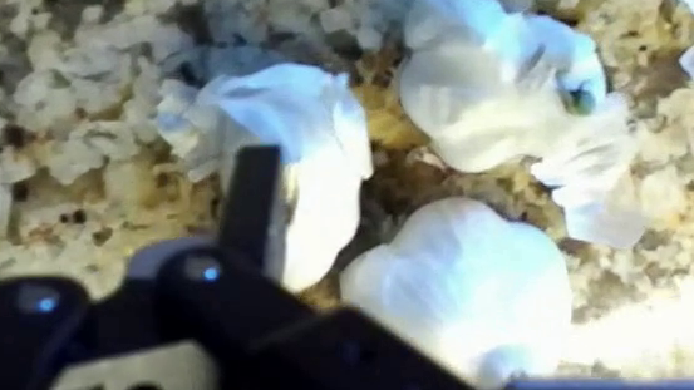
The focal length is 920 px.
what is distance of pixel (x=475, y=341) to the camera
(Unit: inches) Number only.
8.9

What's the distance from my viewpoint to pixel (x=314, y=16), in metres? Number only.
0.243

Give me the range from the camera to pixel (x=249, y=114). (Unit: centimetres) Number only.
22.3

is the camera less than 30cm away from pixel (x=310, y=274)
Yes.

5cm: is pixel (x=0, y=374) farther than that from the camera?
Yes.

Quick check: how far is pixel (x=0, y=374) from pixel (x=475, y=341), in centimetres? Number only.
14.5

